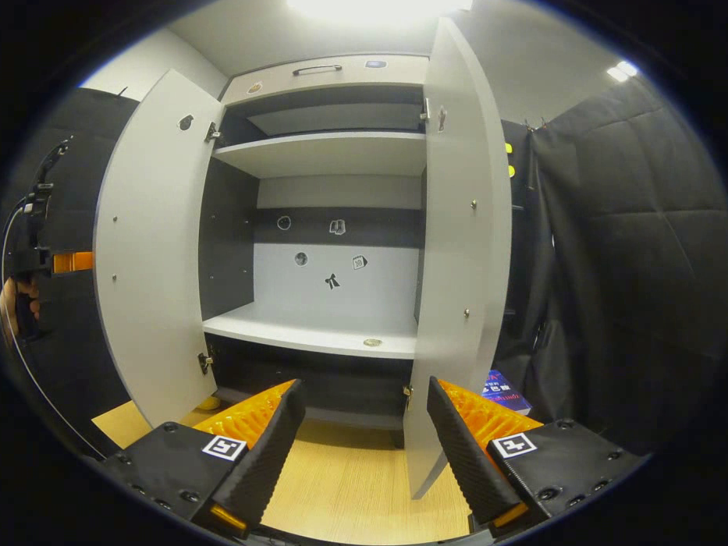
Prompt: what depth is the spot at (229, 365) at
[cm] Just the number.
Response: 57.1

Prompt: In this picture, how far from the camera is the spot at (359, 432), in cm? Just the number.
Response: 53.3

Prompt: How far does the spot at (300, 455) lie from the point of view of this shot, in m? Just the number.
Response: 0.430

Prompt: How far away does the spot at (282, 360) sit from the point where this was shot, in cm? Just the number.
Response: 69.0

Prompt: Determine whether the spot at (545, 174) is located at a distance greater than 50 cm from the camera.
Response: Yes

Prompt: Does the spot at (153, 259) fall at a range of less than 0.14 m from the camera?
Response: No

